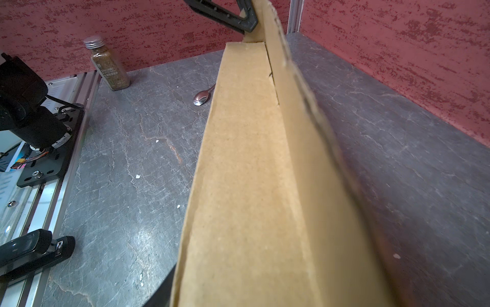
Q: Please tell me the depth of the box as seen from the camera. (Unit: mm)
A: The estimated depth of the box from the camera is 65 millimetres.
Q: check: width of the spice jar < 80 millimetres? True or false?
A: true
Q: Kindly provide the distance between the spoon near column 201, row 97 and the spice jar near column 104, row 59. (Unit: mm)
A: Going straight from the spoon near column 201, row 97 to the spice jar near column 104, row 59 covers 255 millimetres.
